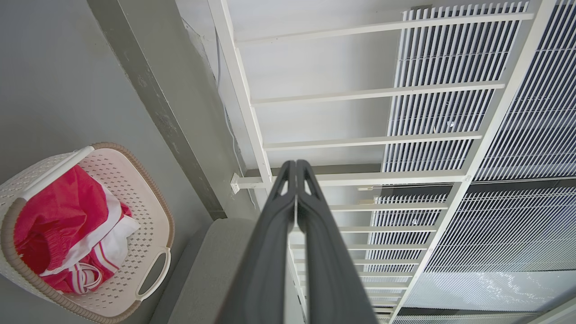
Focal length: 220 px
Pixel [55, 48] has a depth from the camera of 400 mm.
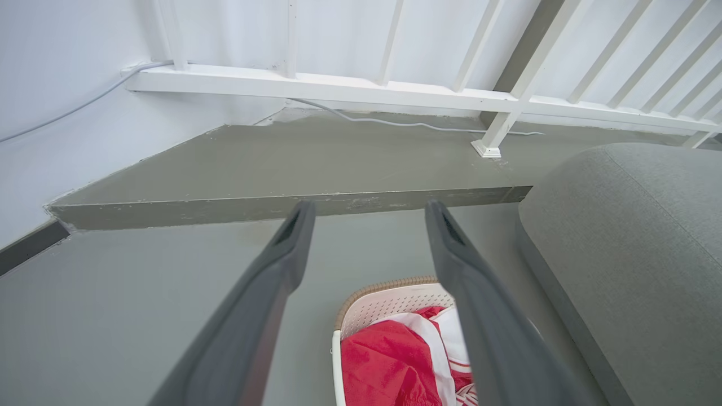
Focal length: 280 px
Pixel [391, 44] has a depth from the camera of 542 mm.
